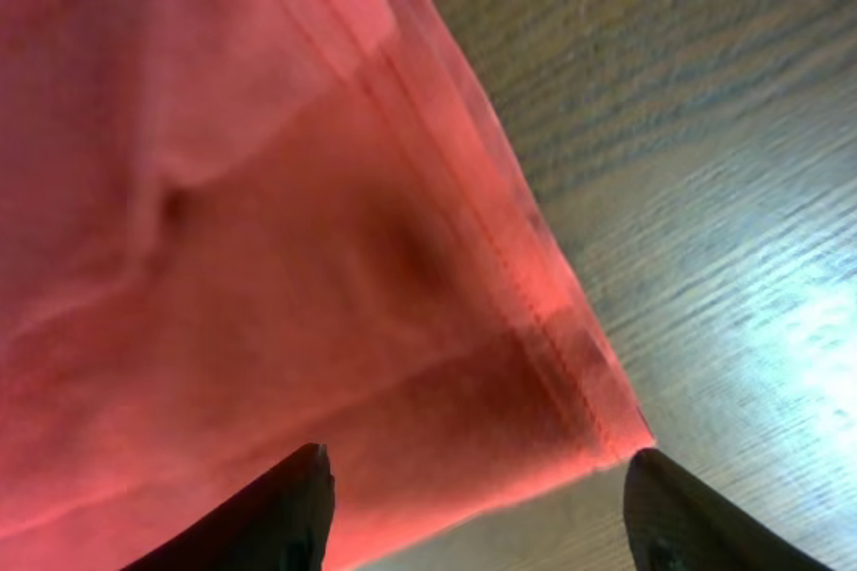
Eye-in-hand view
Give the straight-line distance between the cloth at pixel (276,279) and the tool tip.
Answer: approximately 6.4 centimeters
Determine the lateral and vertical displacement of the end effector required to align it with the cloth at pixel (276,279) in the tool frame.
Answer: 4.7 centimeters to the left, then 2.2 centimeters up
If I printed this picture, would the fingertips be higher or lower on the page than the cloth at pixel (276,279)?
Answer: lower
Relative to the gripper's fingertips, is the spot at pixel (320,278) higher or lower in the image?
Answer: higher
